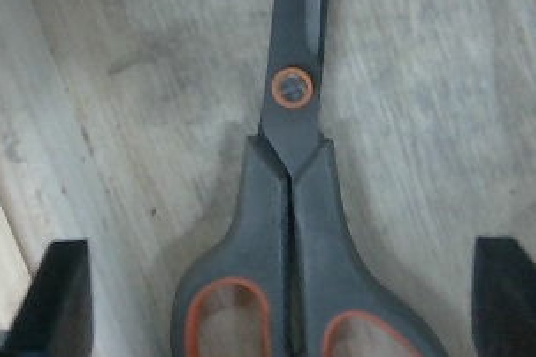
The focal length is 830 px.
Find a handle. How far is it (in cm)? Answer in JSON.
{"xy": [232, 356], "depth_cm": 23.4}
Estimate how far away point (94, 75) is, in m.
0.223
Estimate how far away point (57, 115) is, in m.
0.217
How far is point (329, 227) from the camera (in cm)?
21.3
